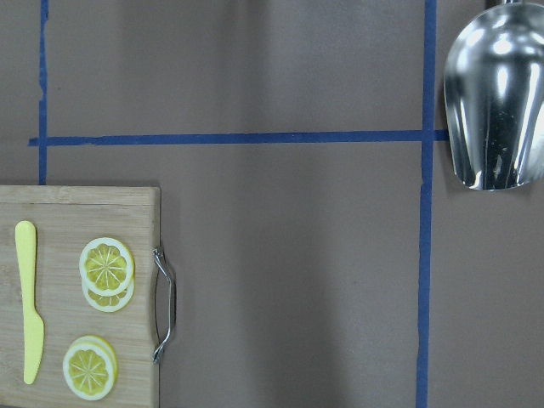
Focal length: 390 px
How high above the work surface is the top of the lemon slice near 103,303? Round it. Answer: ~2 centimetres
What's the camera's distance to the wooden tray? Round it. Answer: ~41 centimetres
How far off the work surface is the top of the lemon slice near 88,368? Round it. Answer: ~2 centimetres
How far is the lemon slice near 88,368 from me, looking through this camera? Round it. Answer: ~40 centimetres
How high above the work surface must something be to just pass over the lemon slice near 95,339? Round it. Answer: ~2 centimetres
